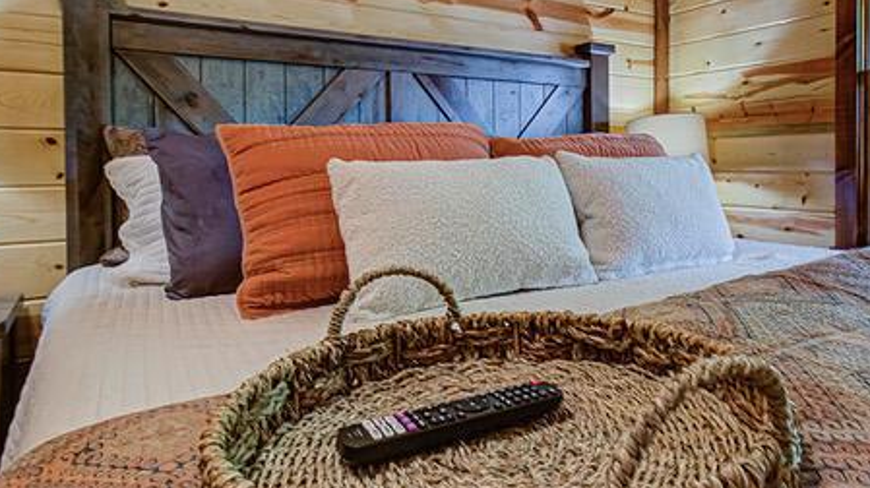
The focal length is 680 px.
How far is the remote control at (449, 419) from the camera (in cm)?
60.2
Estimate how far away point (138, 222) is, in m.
1.75
